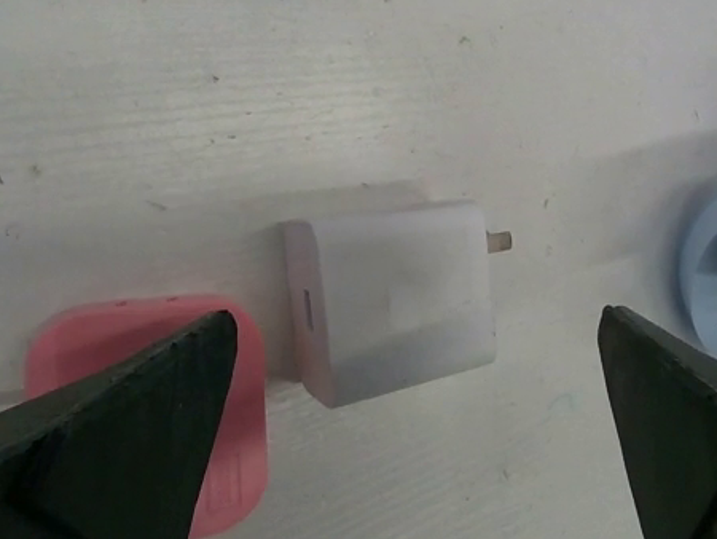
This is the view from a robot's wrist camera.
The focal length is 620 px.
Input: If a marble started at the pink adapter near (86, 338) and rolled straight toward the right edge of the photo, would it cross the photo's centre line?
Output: yes
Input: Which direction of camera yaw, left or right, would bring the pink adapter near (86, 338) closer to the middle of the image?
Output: left
